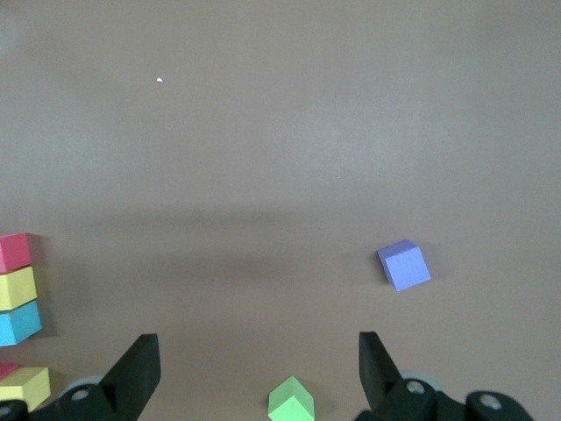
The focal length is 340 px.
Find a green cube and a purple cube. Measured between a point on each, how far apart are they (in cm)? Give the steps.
Green cube: pixel (290, 402), depth ≈ 58.1 cm
Purple cube: pixel (403, 265), depth ≈ 54.5 cm
Offset in the image plane ≈ 30.2 cm
Depth offset = 58.1 − 54.5 = 3.6 cm
Distance = √(offset in the image plane² + depth offset²) = √(30.2² + 3.6²) = 30.4 cm
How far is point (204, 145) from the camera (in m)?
0.601
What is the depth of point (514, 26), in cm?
54.6
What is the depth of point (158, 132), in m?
0.604
